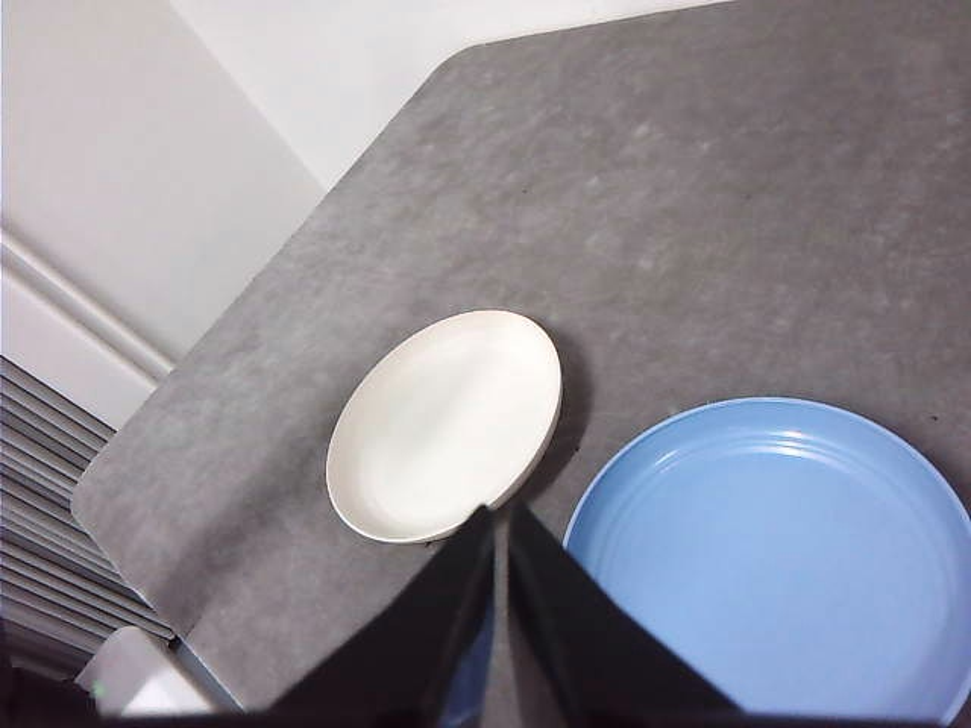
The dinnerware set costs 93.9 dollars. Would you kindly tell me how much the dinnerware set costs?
93.9 dollars
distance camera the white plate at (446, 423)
52.3 centimeters.
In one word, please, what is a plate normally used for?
Eating
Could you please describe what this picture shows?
A gripper is positioned above a grey tabletop holding a cream-white dish and a blue plate.
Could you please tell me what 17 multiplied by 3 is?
It is 51.
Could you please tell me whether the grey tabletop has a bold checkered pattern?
No, it's mottled grey, not checkered.
